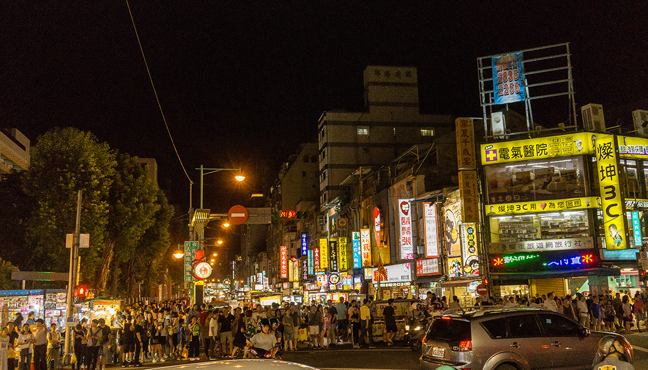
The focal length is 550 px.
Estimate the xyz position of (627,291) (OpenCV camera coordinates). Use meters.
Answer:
(15.85, 5.57, 28.53)

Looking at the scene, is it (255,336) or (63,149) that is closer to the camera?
(255,336)

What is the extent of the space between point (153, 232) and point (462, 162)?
24574 millimetres

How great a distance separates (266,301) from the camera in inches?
1555

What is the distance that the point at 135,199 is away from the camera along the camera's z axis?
33312mm

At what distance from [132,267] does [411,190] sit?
23.2 meters

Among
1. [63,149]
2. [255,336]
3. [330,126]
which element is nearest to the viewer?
[255,336]

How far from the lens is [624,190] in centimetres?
2733

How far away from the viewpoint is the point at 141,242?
135 ft

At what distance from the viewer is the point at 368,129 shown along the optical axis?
199ft

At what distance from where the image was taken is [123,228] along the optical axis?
33.6 meters

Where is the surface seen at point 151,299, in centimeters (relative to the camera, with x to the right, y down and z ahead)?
(-1788, 1188, 5669)

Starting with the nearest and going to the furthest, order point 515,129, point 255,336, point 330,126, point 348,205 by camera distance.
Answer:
point 255,336 < point 515,129 < point 348,205 < point 330,126

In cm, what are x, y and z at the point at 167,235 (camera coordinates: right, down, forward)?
(-1229, 398, 4300)

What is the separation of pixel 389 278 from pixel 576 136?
16947mm

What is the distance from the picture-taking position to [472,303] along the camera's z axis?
29641 millimetres

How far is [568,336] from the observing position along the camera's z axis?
1045cm

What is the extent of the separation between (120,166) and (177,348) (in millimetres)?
16498

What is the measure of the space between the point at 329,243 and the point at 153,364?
32.0 m

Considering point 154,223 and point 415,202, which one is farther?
point 154,223

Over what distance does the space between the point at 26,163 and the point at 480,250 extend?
38038 millimetres

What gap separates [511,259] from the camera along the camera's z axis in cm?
2894

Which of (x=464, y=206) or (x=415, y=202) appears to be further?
(x=415, y=202)
